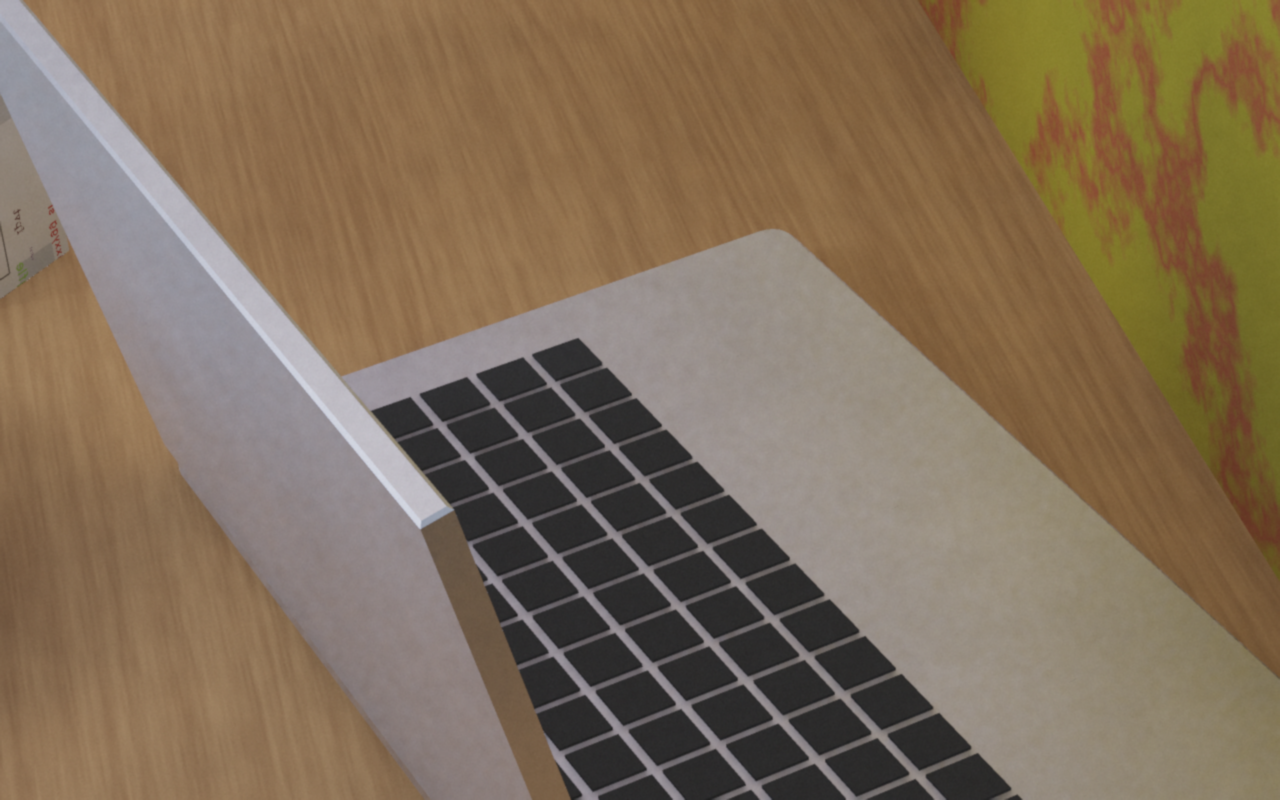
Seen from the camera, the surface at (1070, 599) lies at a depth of 39.3 inches.
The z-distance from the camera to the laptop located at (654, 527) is 40.8 inches.
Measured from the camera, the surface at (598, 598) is 39.8 inches away.
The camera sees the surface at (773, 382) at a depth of 43.0 inches.
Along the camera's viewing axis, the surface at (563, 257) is 46.3 inches out.
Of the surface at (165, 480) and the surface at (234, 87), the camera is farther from the surface at (234, 87).
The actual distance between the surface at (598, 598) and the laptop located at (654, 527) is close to 1.4 inches.
